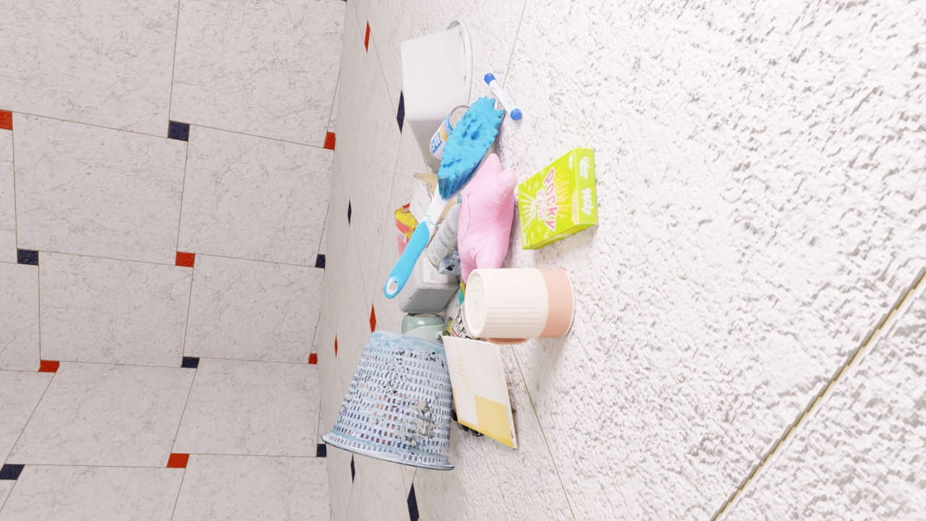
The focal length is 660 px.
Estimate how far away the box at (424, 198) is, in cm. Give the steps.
Opposite edges: (417, 172), (417, 223)
True size parallel to the image plane ~ 9.4 cm
Apparent size = 223 - 172 = 51 px
Distance from the camera = focal length * true size / apparent size = 660 * 9.4 / 51 = 121.6 cm
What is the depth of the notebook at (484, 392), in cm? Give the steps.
Opposite edges: (443, 336), (515, 448)
True size parallel to the image plane ~ 19.7 cm
Apparent size = sqrt((515 - 443)**2 + (448 - 336)**2) = 133 px
Distance from the camera = focal length * true size / apparent size = 660 * 19.7 / 133 = 97.8 cm
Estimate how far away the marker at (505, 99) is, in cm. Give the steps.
Opposite edges: (485, 74), (520, 120)
True size parallel to the image plane ~ 8.2 cm
Apparent size = sqrt((520 - 485)**2 + (120 - 74)**2) = 58 px
Distance from the camera = focal length * true size / apparent size = 660 * 8.2 / 58 = 93.3 cm
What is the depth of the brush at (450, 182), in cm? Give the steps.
Opposite edges: (499, 109), (384, 293)
True size parallel to the image plane ~ 30.9 cm
Apparent size = sqrt((499 - 384)**2 + (293 - 109)**2) = 217 px
Distance from the camera = focal length * true size / apparent size = 660 * 30.9 / 217 = 94.0 cm
